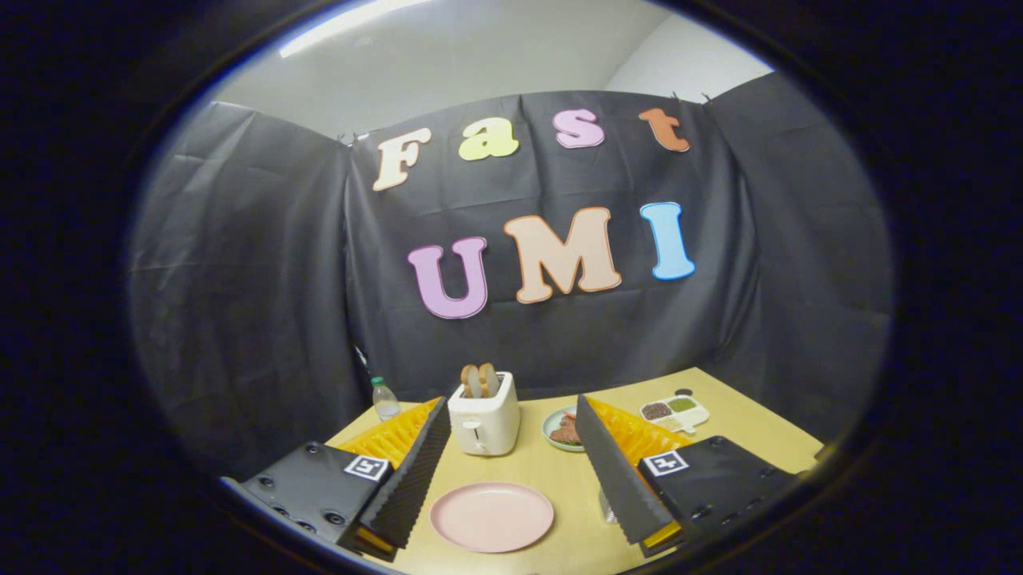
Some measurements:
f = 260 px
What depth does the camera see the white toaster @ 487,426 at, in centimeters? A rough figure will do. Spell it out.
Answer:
Forty-seven centimetres.
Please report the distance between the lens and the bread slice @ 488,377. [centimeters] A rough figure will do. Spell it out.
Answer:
Fifty-seven centimetres.
